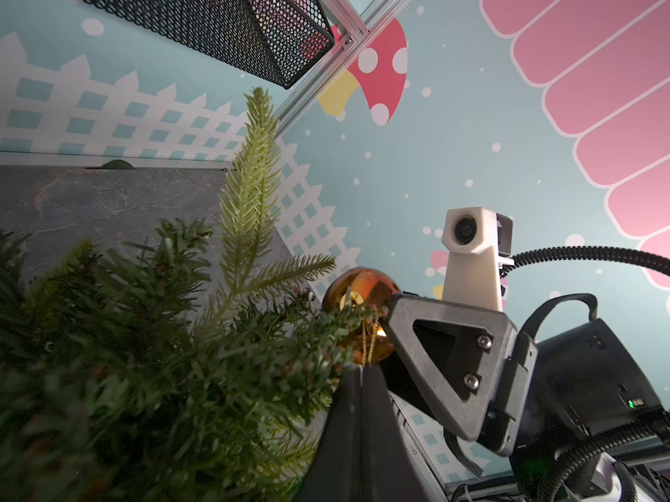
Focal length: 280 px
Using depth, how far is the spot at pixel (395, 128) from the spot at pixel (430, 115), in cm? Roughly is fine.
Approximately 7 cm.
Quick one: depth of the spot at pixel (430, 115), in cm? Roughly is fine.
Approximately 56 cm.
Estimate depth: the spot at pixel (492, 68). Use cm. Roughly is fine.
Approximately 50 cm.
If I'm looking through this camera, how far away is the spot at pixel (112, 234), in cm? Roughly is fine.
Approximately 44 cm.
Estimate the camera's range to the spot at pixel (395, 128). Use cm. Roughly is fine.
Approximately 60 cm.
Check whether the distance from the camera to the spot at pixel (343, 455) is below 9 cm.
Yep.
